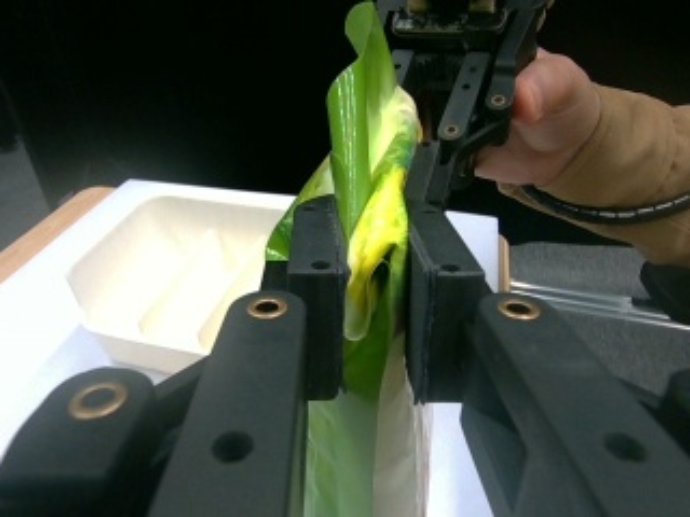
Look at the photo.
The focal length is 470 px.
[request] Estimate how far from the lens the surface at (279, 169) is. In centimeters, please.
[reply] Approx. 123.3 centimeters
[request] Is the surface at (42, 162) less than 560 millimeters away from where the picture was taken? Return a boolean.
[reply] False
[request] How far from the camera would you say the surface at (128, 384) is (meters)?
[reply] Approx. 0.062 meters
